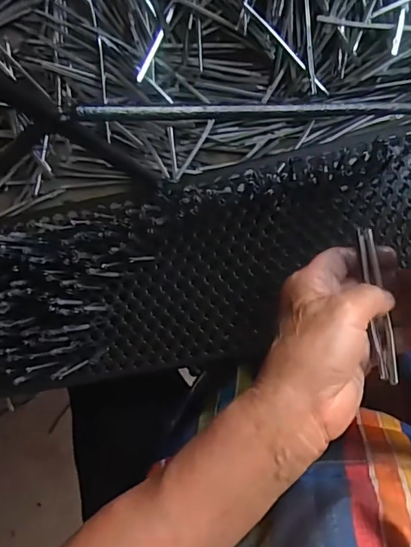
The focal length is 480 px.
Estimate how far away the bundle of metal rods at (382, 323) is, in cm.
32.0
